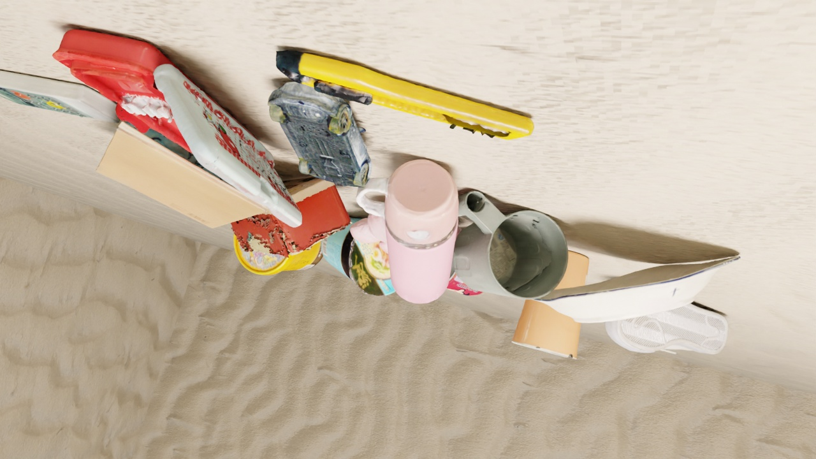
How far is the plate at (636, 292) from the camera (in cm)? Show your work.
Edge pixels: (540, 301), (738, 255)
Actual size ≈ 19.5 cm
Apparent size = √((738 - 540)² + (301 - 255)²) = 203 px
Focal length ≈ 580 px
Distance from the camera = focal length × actual size / apparent size = 580 × 19.5 / 203 = 55.7 cm
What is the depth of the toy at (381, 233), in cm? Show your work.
Edge pixels: (351, 227), (455, 237)
Actual size ≈ 12.6 cm
Apparent size = √((455 - 351)² + (237 - 227)²) = 104 px
Distance from the camera = focal length × actual size / apparent size = 580 × 12.6 / 104 = 70.3 cm
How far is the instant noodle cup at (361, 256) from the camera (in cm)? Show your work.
Edge pixels: (335, 232), (393, 293)
Actual size ≈ 12.2 cm
Apparent size = √((393 - 335)² + (293 - 232)²) = 84 px
Distance from the camera = focal length × actual size / apparent size = 580 × 12.2 / 84 = 84.2 cm
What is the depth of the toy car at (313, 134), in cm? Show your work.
Edge pixels: (294, 82), (351, 186)
Actual size ≈ 8.7 cm
Apparent size = √((351 - 294)² + (186 - 82)²) = 119 px
Distance from the camera = focal length × actual size / apparent size = 580 × 8.7 / 119 = 42.4 cm
